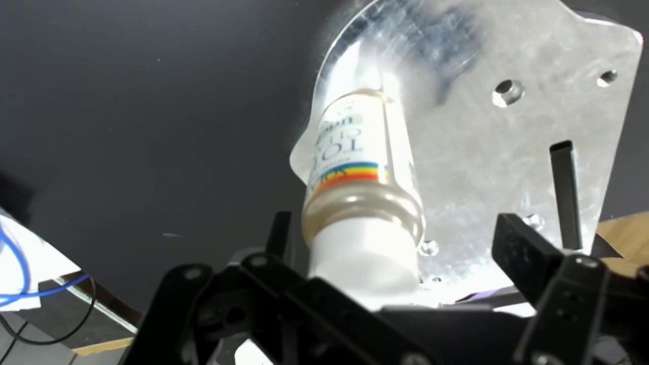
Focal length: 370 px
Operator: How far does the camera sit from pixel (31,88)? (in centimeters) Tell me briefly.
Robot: From the lens, pixel (31,88) is about 23.6 cm away.
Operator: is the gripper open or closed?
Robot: it's open
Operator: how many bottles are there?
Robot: just one
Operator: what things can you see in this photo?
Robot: a bottle with a white cap, a shiny metal plate with holes, some blue and black cables, and black gripper parts.
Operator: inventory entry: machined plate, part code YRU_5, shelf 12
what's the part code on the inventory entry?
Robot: YRU_5
